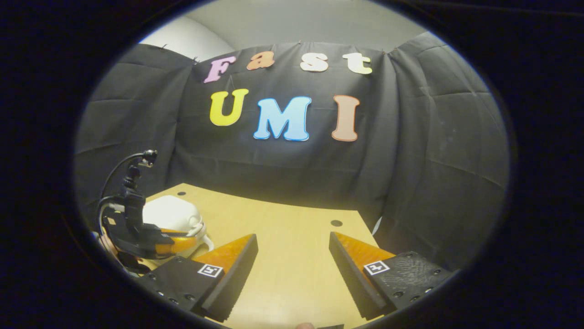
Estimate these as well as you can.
Q: Tell me if the spot at pixel <370, 193> is nearer to the camera than 500 mm.
A: No.
Q: Tell me the distance from the camera to the spot at pixel <300, 88>.
A: About 762 mm.
Q: Roughly how much farther back than the spot at pixel <410, 170> is the spot at pixel <399, 146>?
A: About 106 mm.
Q: Camera distance of the spot at pixel <309, 141>?
A: About 801 mm.
